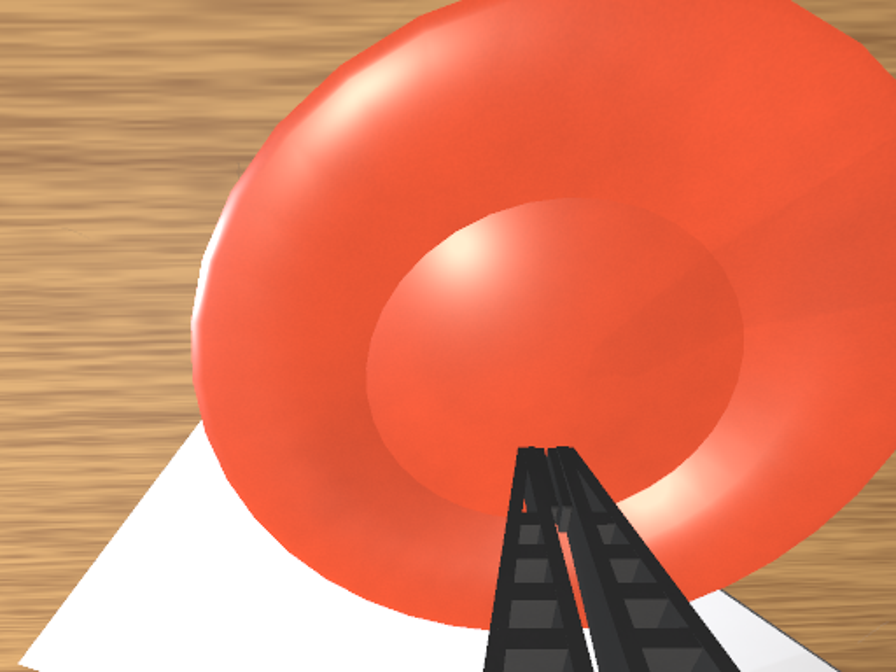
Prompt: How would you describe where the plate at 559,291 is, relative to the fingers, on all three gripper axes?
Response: 0.2 in right, 1.7 in up, 0.9 in forward

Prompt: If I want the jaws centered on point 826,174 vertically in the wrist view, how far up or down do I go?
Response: 3.0 in up

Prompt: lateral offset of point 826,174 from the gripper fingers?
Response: 2.4 in right

